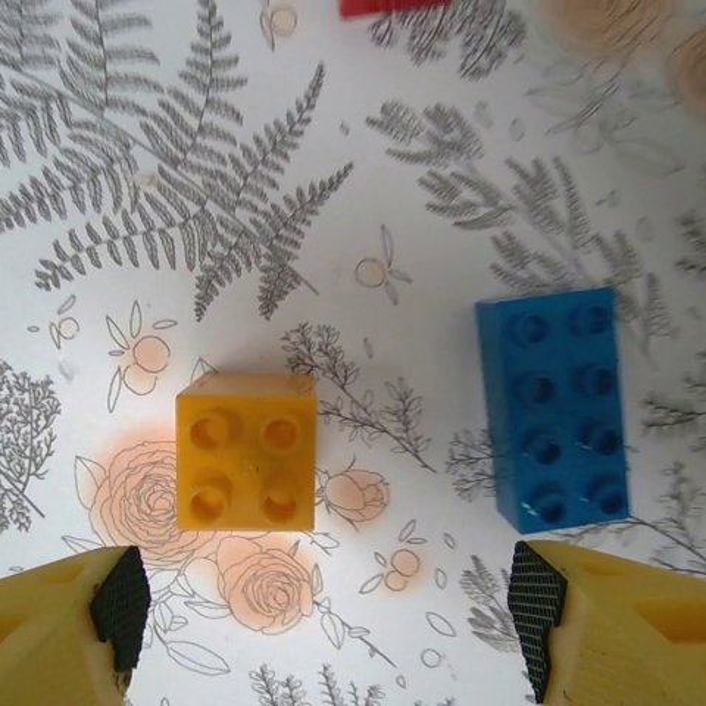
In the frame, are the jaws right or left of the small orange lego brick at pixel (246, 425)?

right

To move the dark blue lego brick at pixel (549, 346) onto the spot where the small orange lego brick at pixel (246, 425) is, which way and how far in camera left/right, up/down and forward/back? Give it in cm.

left 7.6 centimetres, down 1.8 centimetres, back 2.2 centimetres

